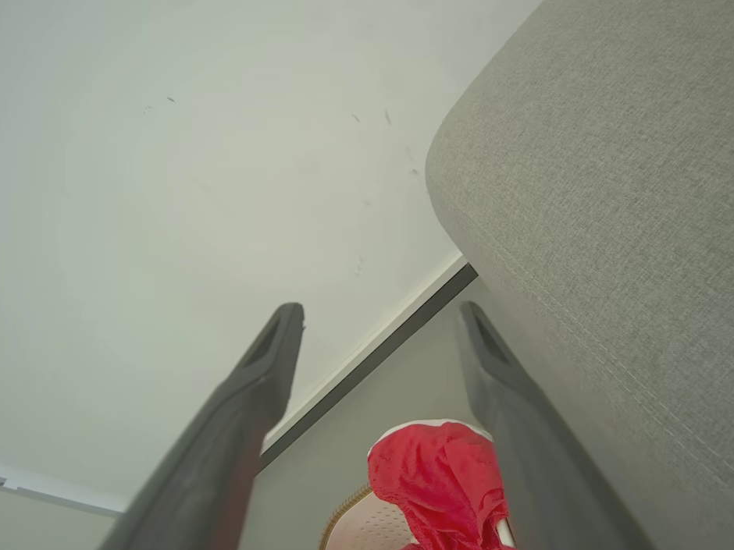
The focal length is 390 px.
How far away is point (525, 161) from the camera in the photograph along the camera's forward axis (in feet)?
0.94

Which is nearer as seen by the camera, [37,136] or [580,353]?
[580,353]

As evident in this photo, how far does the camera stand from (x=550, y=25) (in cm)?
34.9

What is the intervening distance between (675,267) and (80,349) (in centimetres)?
93.8

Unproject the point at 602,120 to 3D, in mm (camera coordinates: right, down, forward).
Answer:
(150, -99, 237)

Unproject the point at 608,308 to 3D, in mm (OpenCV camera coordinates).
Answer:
(129, 18, 193)

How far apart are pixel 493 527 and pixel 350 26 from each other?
62.5 cm

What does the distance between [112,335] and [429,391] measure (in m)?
0.62

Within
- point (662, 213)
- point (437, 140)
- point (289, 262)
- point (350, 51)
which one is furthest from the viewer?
point (289, 262)

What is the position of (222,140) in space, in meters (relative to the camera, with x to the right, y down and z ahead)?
(-0.215, -0.199, 0.595)

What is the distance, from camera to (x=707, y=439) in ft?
0.45

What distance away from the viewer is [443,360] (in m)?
0.73

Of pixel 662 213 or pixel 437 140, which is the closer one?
pixel 662 213

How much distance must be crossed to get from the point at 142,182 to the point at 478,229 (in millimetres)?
533

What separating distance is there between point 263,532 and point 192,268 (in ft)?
2.13

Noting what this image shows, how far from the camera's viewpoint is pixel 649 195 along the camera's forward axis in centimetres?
19.0

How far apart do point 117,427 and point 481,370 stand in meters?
1.05

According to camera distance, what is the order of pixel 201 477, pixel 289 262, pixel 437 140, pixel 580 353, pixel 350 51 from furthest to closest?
1. pixel 289 262
2. pixel 350 51
3. pixel 437 140
4. pixel 580 353
5. pixel 201 477

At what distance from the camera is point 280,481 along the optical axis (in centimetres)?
92.8

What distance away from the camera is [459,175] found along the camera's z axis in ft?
1.24

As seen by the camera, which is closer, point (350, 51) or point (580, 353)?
point (580, 353)

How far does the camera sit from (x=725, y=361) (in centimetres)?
13.7

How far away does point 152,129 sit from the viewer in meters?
0.58
